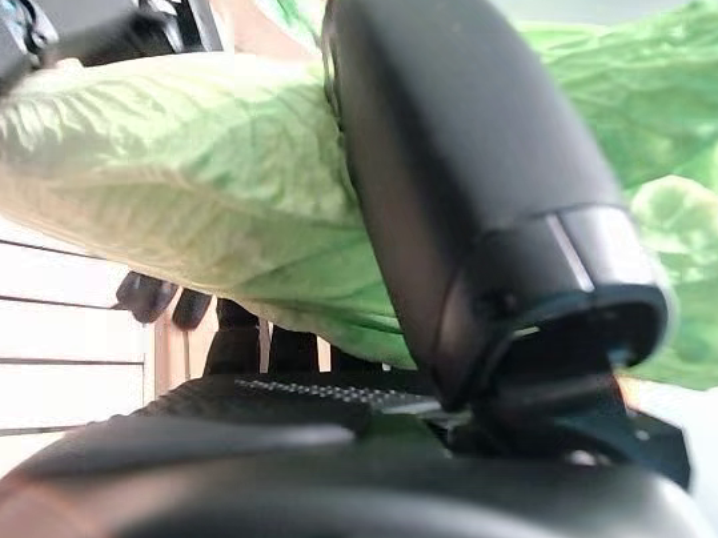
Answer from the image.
**Give me the range from the camera to the spot at pixel [532, 364]. Round it.**
6 cm

**Give me the range from the camera to the spot at pixel [480, 41]. Round it.**
8 cm

**Give me the range from the camera to the spot at pixel [430, 60]. Round it.**
7 cm

**Give me the range from the camera to the spot at pixel [168, 348]. Round it.**
51 cm

